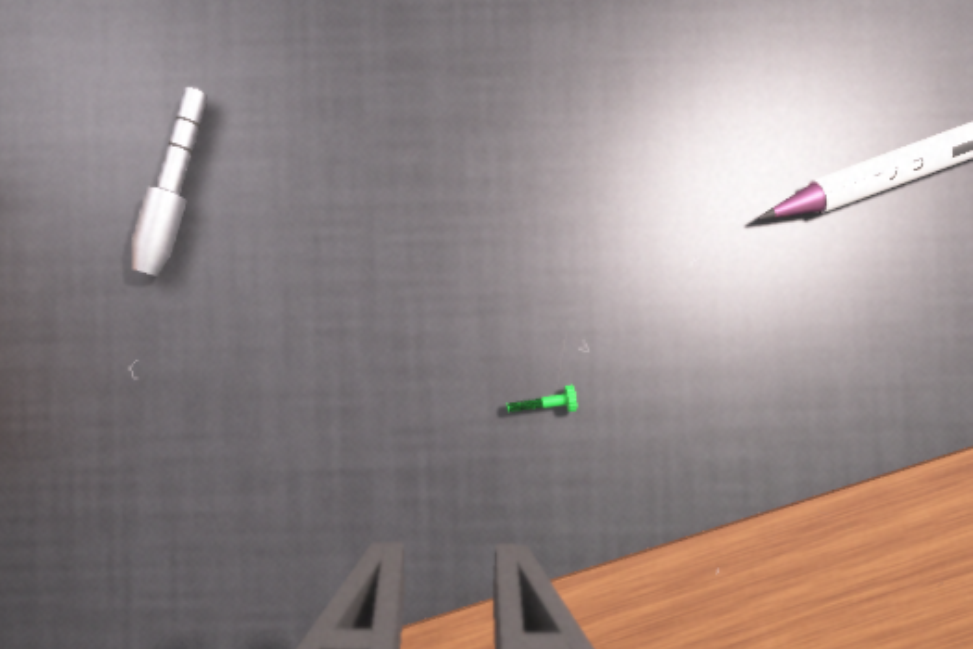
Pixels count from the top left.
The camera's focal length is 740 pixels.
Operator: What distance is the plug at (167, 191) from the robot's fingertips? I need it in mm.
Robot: Roughly 136mm.
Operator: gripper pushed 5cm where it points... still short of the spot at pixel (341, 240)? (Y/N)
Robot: Y
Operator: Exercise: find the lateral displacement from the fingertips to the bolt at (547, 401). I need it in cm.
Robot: About 2.5cm to the right.
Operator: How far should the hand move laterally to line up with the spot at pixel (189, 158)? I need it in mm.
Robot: My estimate is 73mm to the left.
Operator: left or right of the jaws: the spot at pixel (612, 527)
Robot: Confirmed: right.
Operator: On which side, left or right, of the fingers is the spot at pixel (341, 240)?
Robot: Left, I think.
